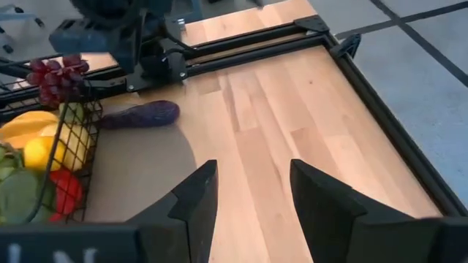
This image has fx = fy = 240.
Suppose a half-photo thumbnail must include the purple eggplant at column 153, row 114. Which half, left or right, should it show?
left

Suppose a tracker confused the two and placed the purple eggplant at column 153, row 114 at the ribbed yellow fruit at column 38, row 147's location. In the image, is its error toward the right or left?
left

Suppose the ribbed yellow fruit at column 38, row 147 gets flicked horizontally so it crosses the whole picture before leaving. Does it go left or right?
right

